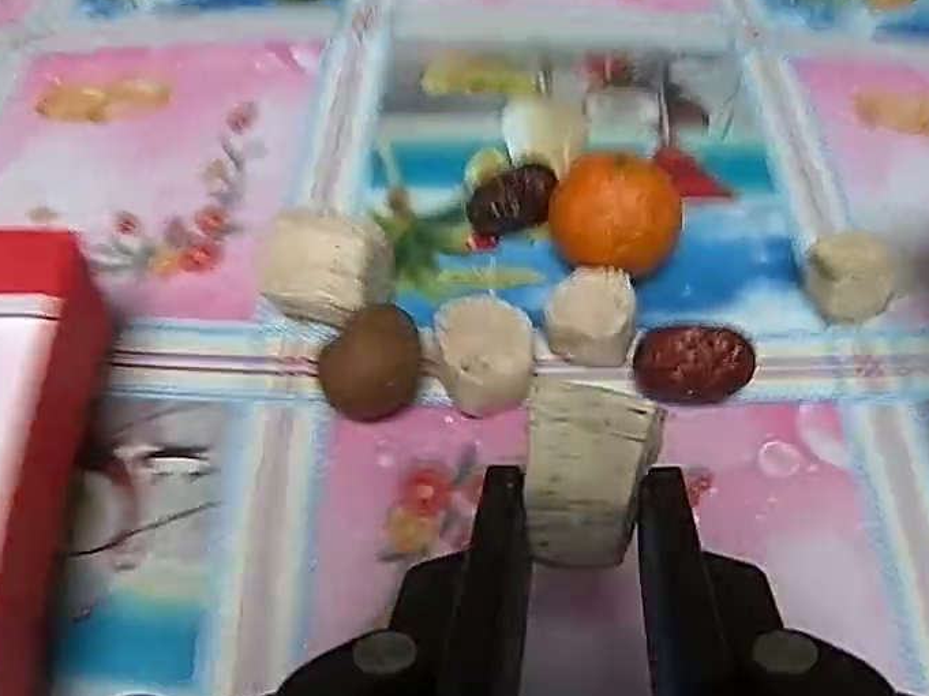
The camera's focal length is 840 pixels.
width of the brown round fruit: 2.6 cm
less depth (the pale beige chunk vs the brown round fruit): The pale beige chunk
depth at the red box: 13.9 cm
